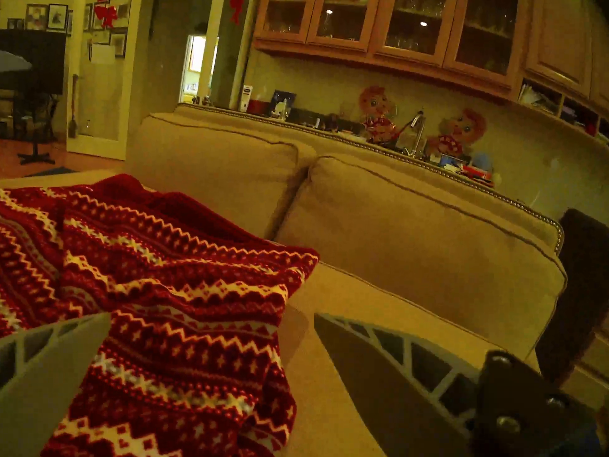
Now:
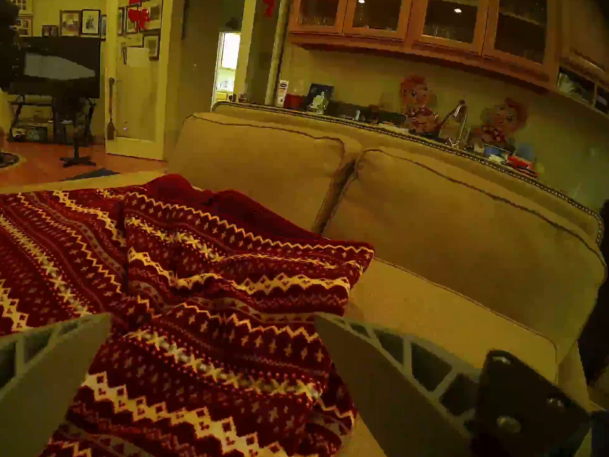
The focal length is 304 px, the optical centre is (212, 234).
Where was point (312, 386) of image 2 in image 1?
[243, 399]
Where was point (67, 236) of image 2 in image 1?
[1, 237]
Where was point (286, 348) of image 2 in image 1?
[219, 359]
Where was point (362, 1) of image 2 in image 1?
[328, 11]
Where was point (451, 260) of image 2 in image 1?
[400, 267]
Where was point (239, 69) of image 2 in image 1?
[204, 72]
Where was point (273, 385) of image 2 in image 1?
[203, 398]
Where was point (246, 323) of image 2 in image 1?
[180, 332]
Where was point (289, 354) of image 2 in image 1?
[221, 365]
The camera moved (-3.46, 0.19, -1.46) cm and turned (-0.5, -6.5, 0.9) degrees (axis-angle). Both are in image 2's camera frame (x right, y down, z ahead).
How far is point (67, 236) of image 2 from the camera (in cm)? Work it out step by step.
In image 1: (1, 237)
Lens distortion: too large to triangulate
Depth by eye ≈ 47.8 cm
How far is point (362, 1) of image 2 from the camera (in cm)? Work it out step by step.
In image 1: (328, 11)
Lens distortion: too large to triangulate
Depth by eye ≈ 168.9 cm
